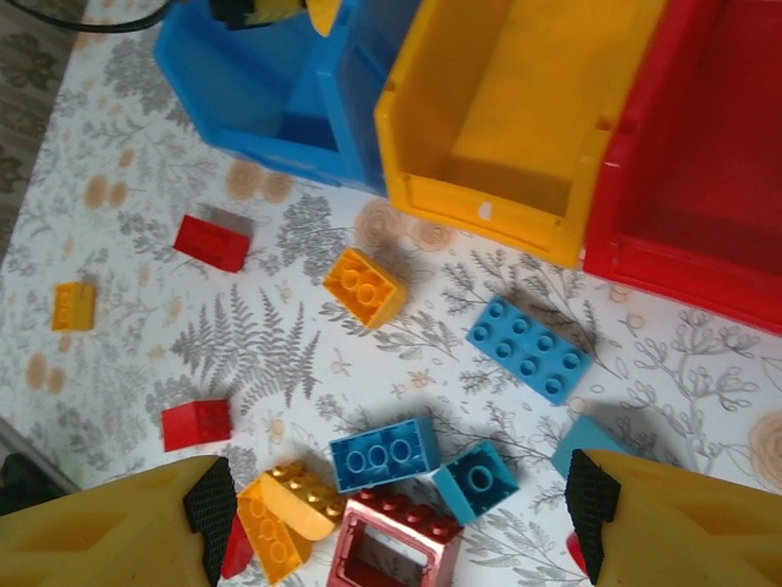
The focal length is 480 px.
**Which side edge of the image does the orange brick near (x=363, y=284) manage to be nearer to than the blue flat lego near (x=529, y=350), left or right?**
left

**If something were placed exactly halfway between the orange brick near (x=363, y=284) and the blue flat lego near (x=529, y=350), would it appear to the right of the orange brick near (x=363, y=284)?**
yes

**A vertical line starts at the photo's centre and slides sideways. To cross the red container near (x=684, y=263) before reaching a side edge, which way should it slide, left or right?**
right

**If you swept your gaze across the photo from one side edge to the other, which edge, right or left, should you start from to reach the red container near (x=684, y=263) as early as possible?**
right

